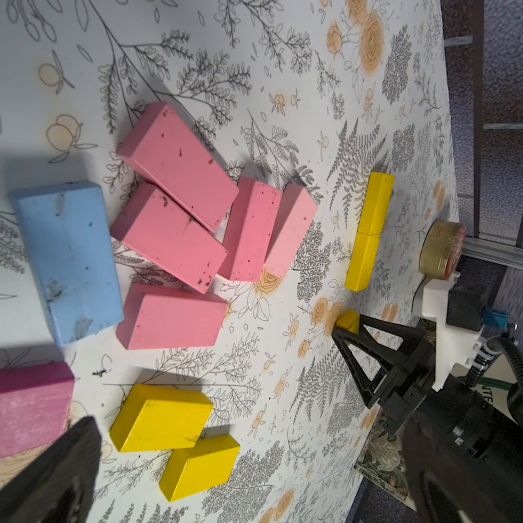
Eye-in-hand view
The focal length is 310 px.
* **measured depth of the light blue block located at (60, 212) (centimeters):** 11.5
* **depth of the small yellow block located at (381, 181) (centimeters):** 31.2
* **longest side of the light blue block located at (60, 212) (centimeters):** 6.1
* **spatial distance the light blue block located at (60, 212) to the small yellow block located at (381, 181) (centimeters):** 28.9
